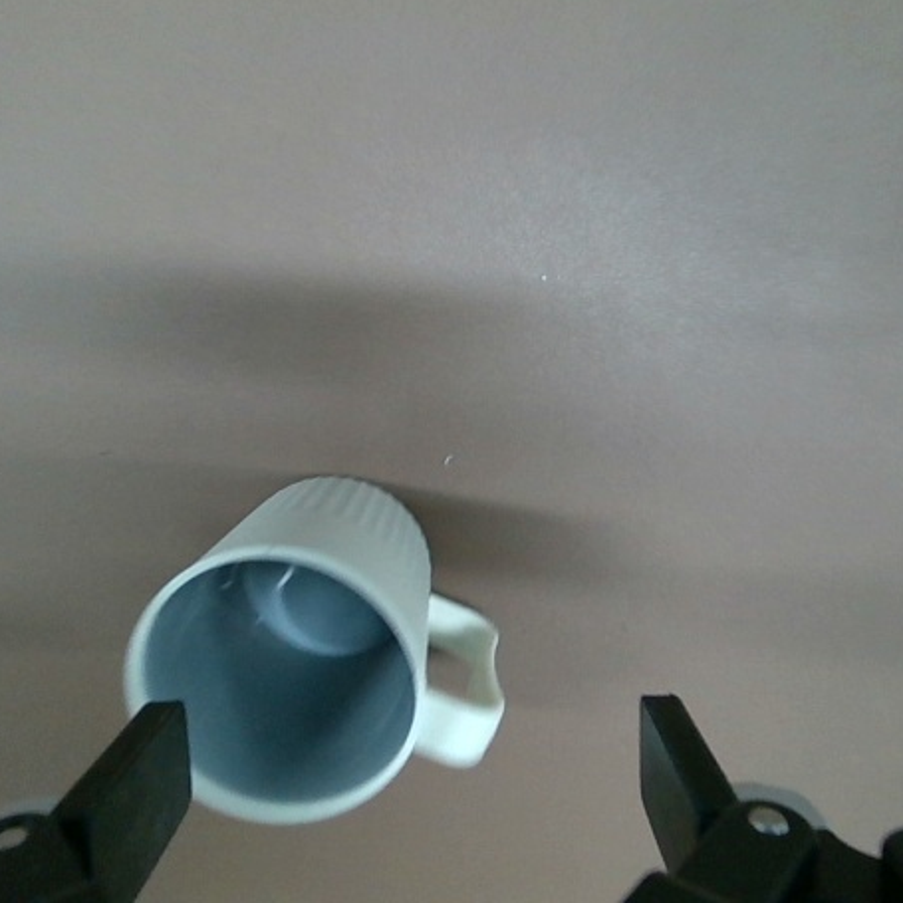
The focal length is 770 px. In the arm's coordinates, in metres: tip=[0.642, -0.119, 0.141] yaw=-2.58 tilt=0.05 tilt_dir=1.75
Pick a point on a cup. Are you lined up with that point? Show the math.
Cup: pixel (292, 636)
Going straight down, the gripper lands at: (443, 524)
Offset right in the picture ≈ -0.060 m
Offset up in the picture ≈ -0.043 m
Picture right, in the arm's axes = (cos(yaw), sin(yaw)) = (cos(-2.58), sin(-2.58)) = (-0.846, -0.533)
Picture up, in the arm's axes = (-sin(yaw), cos(yaw)) = (0.533, -0.846)
Move = offset right × picture right + offset up × picture up = -0.060 × (-0.846, -0.533) + (-0.043) × (0.533, -0.846) = (0.028, 0.068) m
Goal = tip + move = (0.642, -0.119) + (0.028, 0.068) = (0.670, -0.051) m
Distance to move = √(0.028² + 0.068²) = 0.074 m
Lined up (within 0.02 m)? 0.074 ≥ 0.02, so no
